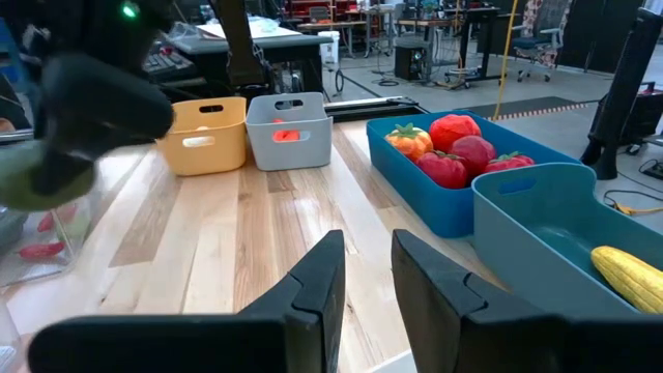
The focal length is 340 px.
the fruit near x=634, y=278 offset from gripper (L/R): 23.1 cm right
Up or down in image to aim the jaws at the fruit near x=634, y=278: down
